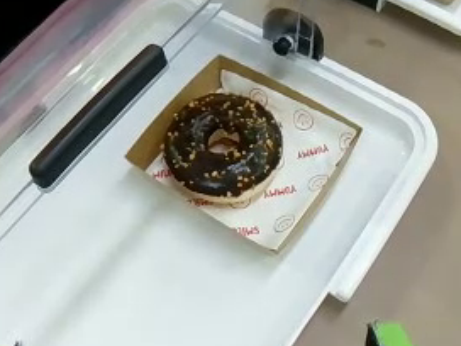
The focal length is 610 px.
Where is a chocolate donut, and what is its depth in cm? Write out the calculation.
Location: (224, 141)
Edge pixels: (175, 119), (269, 176)
Size in the image = sqrt((269 - 175)^2 + (176 - 119)^2) = 110 px
True size ≈ 8.9 cm
Depth = focal length * true size / size in the image = 610 * 8.9 / 110 = 49.4 cm
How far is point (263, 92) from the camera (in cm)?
50.8
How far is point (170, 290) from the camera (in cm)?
44.8
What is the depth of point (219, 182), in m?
0.463
